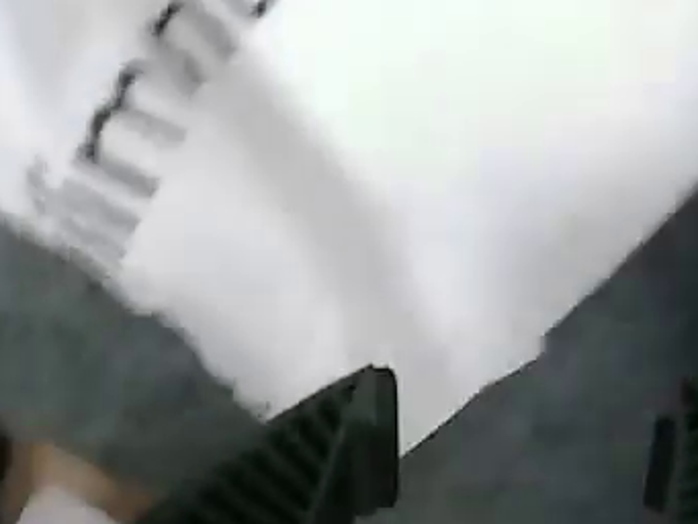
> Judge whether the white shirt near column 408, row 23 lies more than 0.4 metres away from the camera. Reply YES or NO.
NO
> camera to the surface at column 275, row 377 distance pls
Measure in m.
0.203 metres
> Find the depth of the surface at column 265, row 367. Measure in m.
0.202 metres
